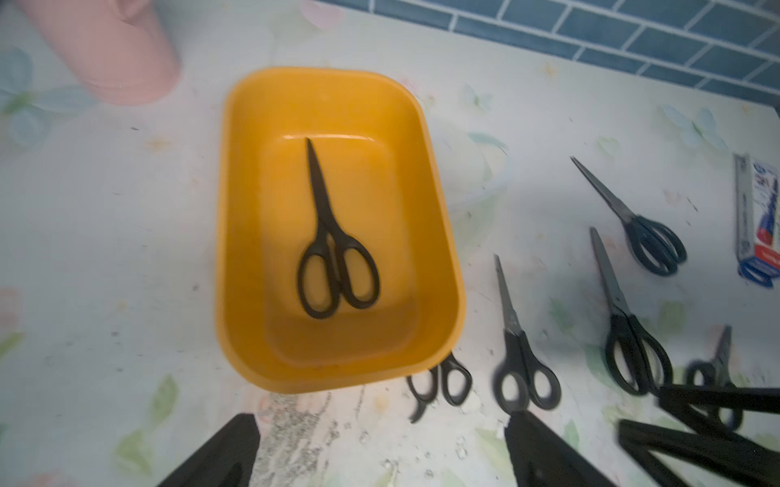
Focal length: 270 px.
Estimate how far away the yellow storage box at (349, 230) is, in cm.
18.8
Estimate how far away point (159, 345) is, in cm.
20.8
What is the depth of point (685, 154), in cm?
40.6
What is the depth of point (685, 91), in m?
0.463
